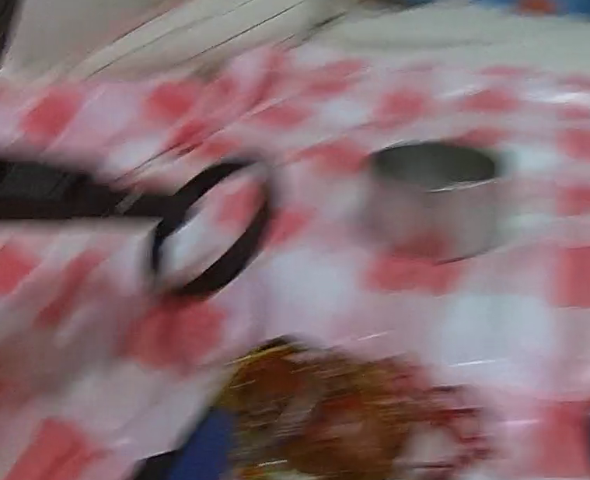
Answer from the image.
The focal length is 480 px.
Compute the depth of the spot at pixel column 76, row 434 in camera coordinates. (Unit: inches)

7.8

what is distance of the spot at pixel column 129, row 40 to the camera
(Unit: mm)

697

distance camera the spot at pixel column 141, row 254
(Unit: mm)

311

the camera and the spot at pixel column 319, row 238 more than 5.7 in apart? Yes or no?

yes

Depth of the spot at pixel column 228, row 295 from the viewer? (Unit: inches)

10.4

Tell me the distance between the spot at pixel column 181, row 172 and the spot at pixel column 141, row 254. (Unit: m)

0.118

